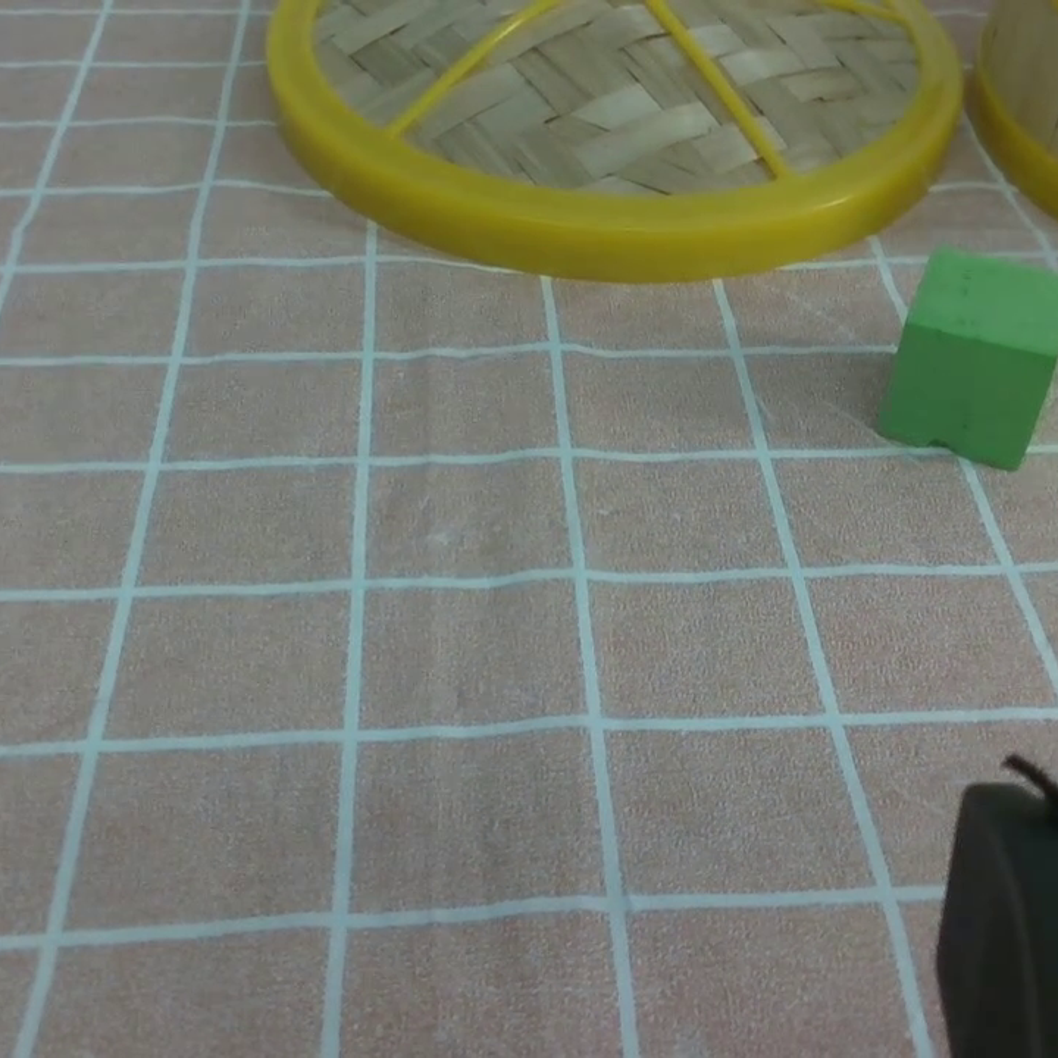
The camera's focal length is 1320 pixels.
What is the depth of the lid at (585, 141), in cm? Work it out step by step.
Actual size ≈ 19.2 cm
Edge pixels: (287, 141), (948, 141)
Size in the image = 948 - 287 = 661 px
Depth = focal length * actual size / size in the image = 1320 * 19.2 / 661 = 38.3 cm
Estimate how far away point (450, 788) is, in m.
0.242
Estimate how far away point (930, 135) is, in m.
0.389
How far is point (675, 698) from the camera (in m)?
0.260
